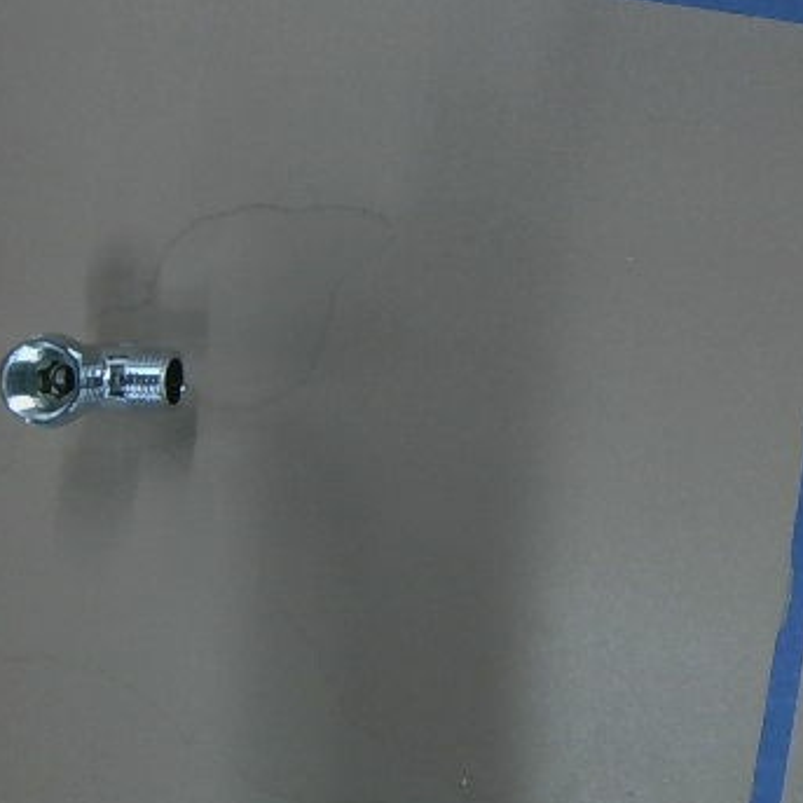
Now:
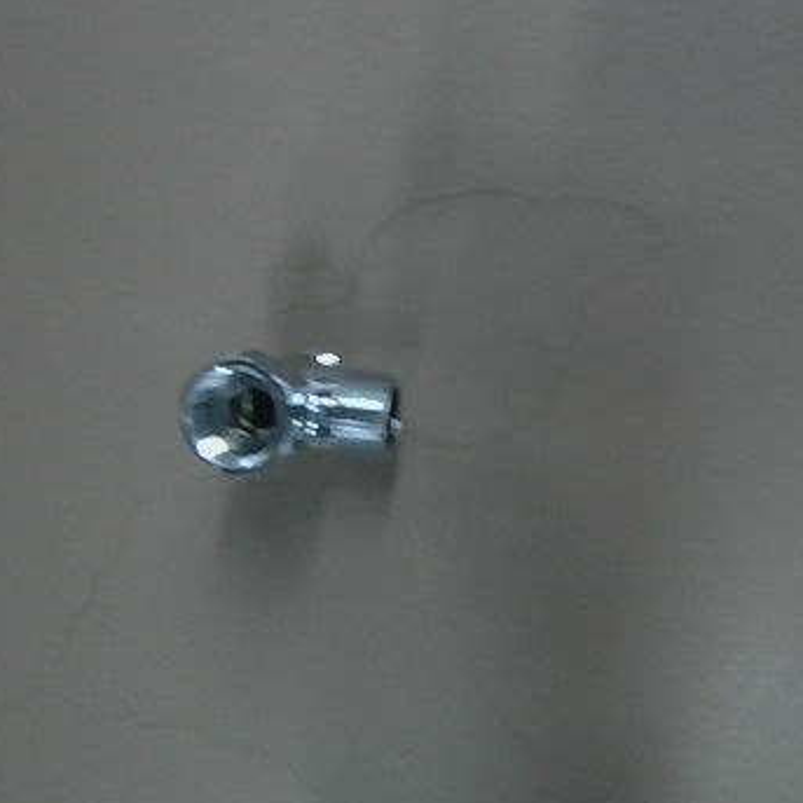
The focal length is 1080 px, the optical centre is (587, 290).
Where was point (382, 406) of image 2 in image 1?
[161, 371]
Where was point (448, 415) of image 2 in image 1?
[234, 385]
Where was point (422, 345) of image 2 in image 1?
[210, 331]
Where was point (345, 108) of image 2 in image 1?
[137, 151]
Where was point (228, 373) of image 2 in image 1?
[36, 350]
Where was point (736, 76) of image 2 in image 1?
[437, 103]
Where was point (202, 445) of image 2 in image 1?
[13, 402]
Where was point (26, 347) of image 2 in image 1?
out of view
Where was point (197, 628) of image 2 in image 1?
[44, 575]
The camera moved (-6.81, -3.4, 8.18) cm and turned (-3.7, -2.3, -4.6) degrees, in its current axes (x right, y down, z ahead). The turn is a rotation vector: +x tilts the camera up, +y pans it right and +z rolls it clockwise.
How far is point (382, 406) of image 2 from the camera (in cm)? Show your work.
Match in image 1: (161, 371)
Lens distortion: small
With the camera's turn undone = (161, 371) rotated by (3.7, 2.3, 4.6) degrees = (209, 268)
Shift in x = 209 − 382 = -173 px
Pixels from centre = 209 − 587 = -378 px
Depth = (focal length × move right − pixels from centre × move ahead) ÷ shift = (1080 × (-6.81) − (-378) × 8.18) ÷ (-173) = (-7354.8 − (-3092.04)) ÷ (-173) = -4262.76 ÷ (-173) = 24.6 cm
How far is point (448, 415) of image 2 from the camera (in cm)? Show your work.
Match in image 1: (234, 385)
Lens distortion: small
With the camera's turn undone = (234, 385) rotated by (3.7, 2.3, 4.6) degrees = (279, 288)
Shift in x = 279 − 448 = -169 px
Pixels from centre = 279 − 587 = -308 px
Depth = (focal length × move right − pixels from centre × move ahead) ÷ shift = (1080 × (-6.81) − (-308) × 8.18) ÷ (-169) = (-7354.8 − (-2519.44)) ÷ (-169) = -4835.36 ÷ (-169) = 28.6 cm
